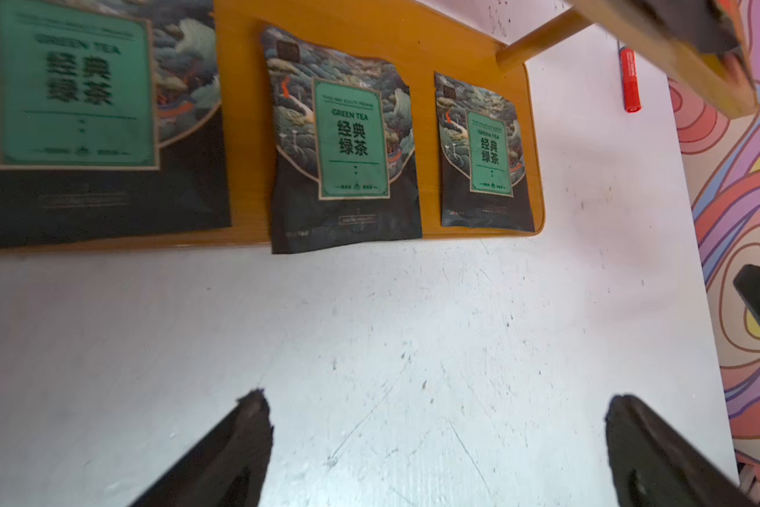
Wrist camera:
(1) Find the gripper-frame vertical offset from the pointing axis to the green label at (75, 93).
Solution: Shift 6 centimeters up.
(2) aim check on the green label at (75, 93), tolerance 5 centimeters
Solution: no
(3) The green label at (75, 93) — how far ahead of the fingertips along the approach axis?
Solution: The green label at (75, 93) is 6 centimeters ahead.
